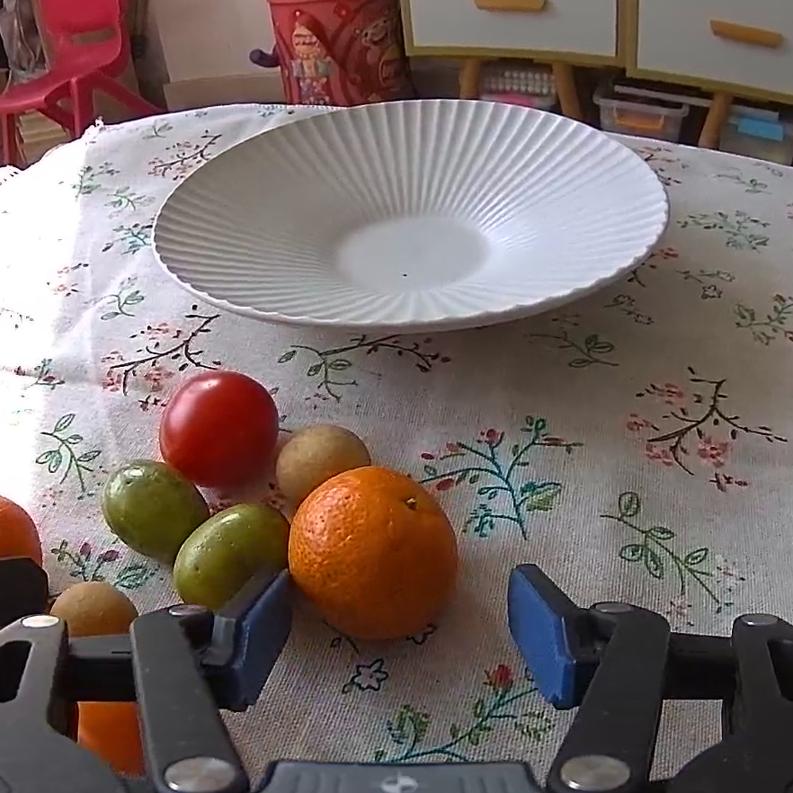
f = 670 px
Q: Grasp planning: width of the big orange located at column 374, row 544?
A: 3.7 centimetres
